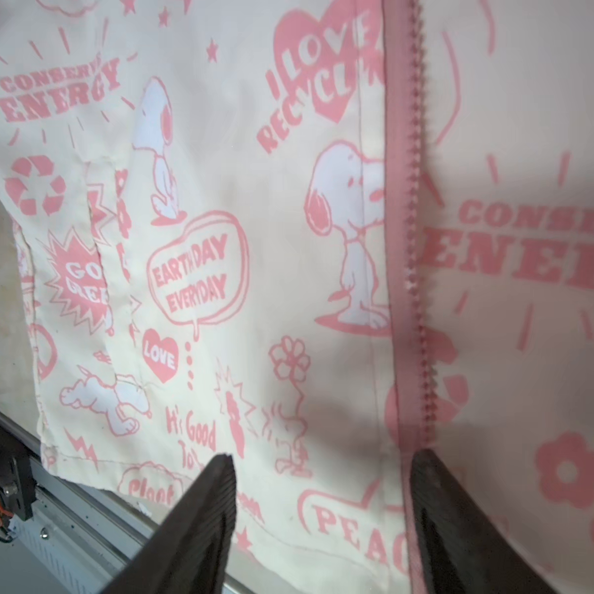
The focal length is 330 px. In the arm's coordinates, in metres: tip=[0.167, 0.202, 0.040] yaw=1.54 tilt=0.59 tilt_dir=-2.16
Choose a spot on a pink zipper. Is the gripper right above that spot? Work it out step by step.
Pink zipper: pixel (403, 95)
Going straight down, the gripper lands at: (357, 436)
Gap right in the image ≈ 0.014 m
Gap up in the image ≈ 0.099 m
Image right, in the arm's axes = (cos(yaw), sin(yaw)) = (cos(1.54), sin(1.54)) = (0.031, 1.000)
Image up, in the arm's axes = (-sin(yaw), cos(yaw)) = (-1.000, 0.031)
Move = gap right × image right + gap up × image up = 0.014 × (0.031, 1.000) + 0.099 × (-1.000, 0.031) = (-0.099, 0.017) m
New position = tip + move = (0.167, 0.202) + (-0.099, 0.017) = (0.068, 0.219) m
Length of the move = √((-0.099)² + 0.017²) = 0.100 m
Lined up (within 0.02 m)? 0.100 ≥ 0.02, so no
